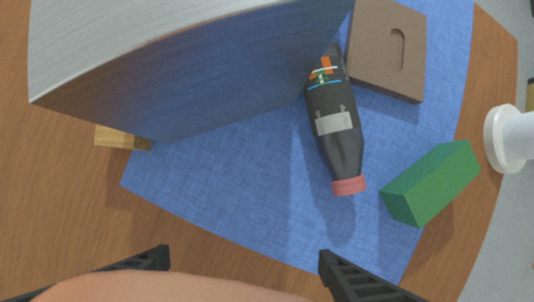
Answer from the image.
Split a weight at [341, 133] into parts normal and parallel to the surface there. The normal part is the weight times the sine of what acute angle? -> 80 deg
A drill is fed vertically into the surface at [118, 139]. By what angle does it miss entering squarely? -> 0 deg
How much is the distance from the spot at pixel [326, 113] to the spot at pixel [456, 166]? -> 5 in
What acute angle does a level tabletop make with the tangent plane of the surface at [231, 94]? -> 90 deg
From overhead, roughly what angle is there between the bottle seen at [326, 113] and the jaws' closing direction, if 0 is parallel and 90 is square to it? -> 77 deg
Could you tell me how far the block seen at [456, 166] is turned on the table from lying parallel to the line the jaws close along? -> 32 deg
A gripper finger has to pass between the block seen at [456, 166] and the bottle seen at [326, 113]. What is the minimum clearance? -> 1 in
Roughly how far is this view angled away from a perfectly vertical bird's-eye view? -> 4 deg
